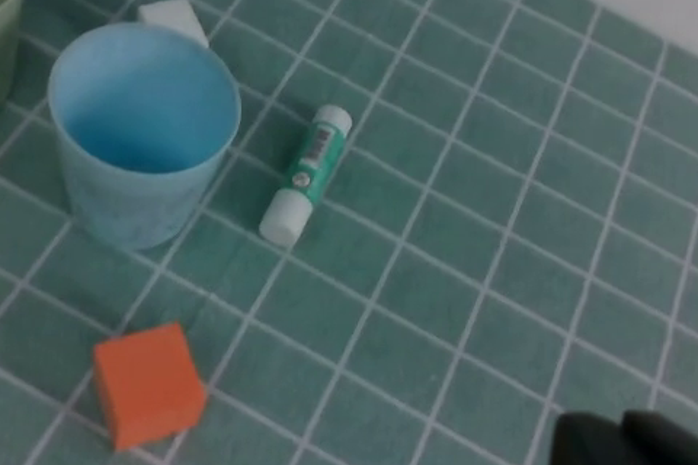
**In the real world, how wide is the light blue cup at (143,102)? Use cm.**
7.4 cm

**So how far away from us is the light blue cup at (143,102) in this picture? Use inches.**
15.7 in

